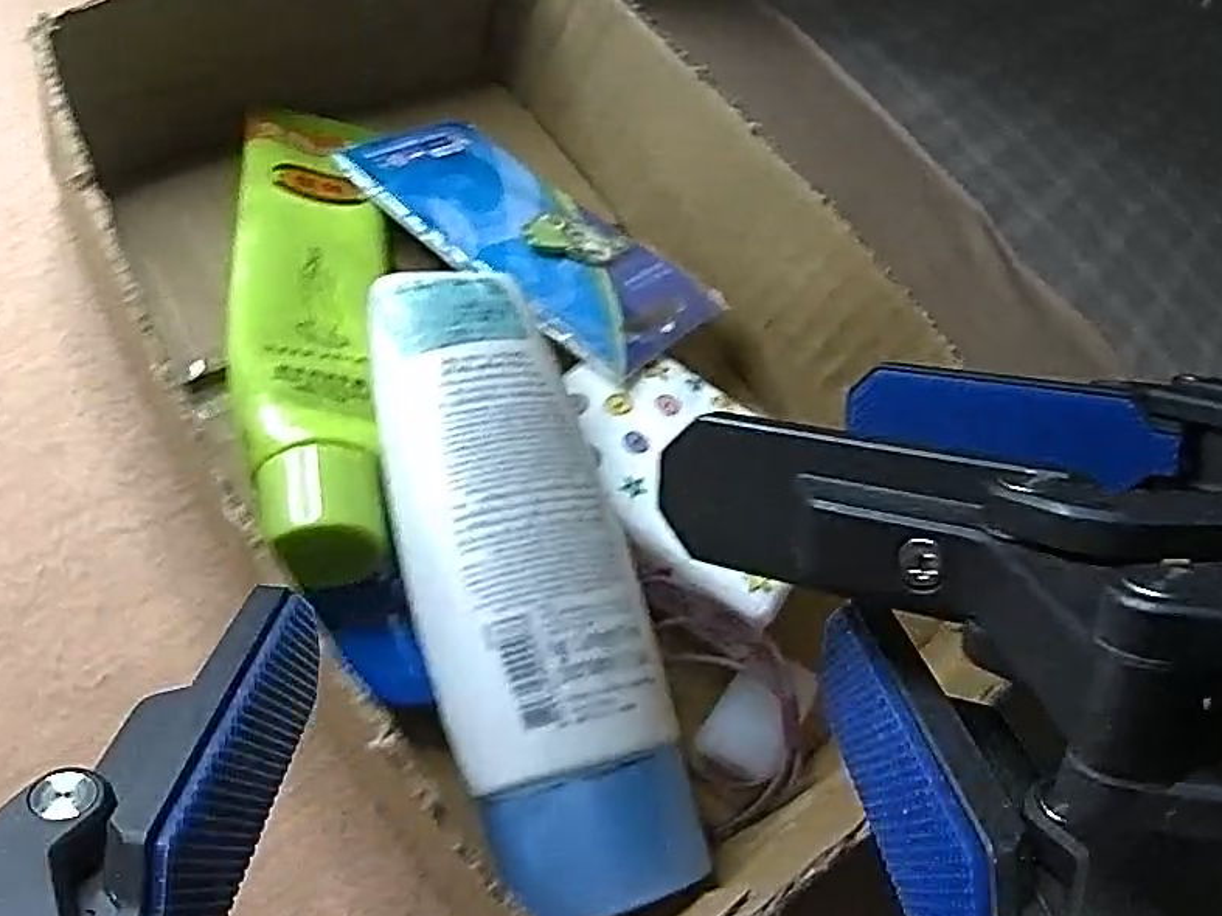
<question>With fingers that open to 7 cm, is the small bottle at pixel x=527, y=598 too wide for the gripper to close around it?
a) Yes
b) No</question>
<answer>b) No</answer>
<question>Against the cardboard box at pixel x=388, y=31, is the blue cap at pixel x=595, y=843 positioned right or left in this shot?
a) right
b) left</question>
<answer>a) right</answer>
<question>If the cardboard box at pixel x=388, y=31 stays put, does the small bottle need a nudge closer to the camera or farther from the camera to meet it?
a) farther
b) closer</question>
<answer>a) farther</answer>
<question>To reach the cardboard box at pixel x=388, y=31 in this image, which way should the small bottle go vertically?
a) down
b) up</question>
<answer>b) up</answer>
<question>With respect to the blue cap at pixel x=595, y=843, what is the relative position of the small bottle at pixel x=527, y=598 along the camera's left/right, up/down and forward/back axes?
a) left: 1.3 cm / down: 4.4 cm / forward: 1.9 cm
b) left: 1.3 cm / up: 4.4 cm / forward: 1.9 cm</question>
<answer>b) left: 1.3 cm / up: 4.4 cm / forward: 1.9 cm</answer>
